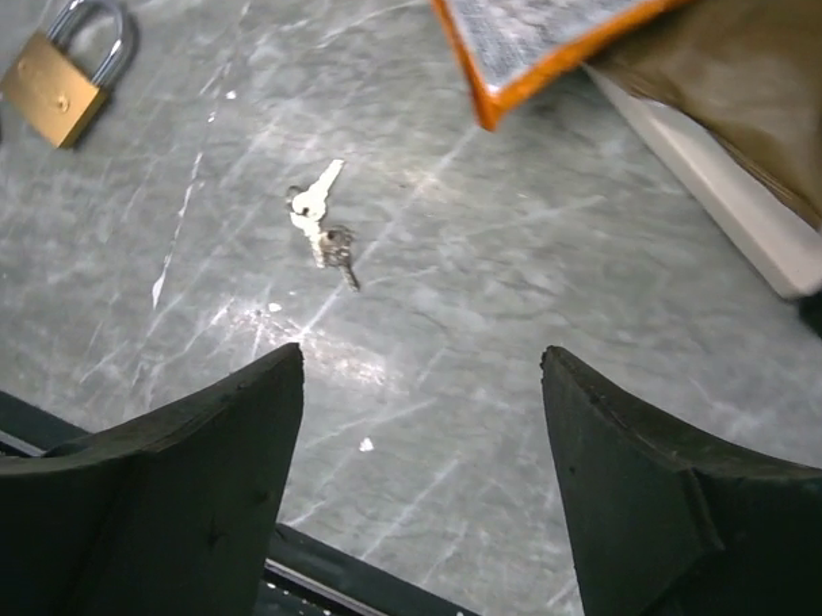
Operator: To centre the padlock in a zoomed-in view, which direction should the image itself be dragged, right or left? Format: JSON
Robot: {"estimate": "right"}
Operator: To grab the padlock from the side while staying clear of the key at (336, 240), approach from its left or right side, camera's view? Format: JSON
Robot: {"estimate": "left"}
